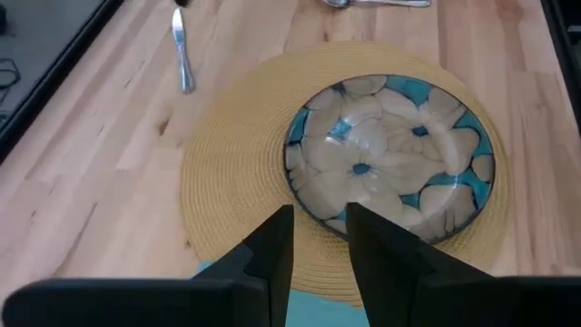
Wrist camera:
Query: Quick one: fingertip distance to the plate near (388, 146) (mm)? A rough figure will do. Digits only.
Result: 245
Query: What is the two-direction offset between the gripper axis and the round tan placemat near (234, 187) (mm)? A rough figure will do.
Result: 79 to the left; 84 down
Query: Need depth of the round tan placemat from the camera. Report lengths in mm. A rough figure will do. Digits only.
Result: 343
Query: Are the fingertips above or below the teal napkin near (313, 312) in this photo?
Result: above
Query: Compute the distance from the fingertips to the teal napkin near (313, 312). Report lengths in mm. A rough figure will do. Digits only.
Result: 181
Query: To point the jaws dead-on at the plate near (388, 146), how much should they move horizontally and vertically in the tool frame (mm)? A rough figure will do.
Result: 96 to the right; 36 down
